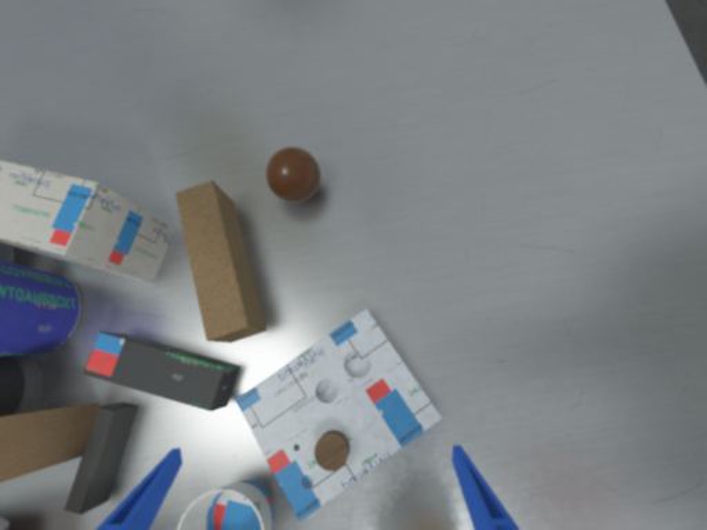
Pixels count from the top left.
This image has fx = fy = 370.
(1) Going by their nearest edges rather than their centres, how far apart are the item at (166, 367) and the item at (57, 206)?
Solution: 4.3cm
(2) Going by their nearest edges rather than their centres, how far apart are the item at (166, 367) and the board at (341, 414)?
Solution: 0.8cm
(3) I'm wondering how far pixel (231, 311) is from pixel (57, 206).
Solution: 12.1cm
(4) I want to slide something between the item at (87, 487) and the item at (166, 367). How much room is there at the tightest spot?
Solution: 1.6cm
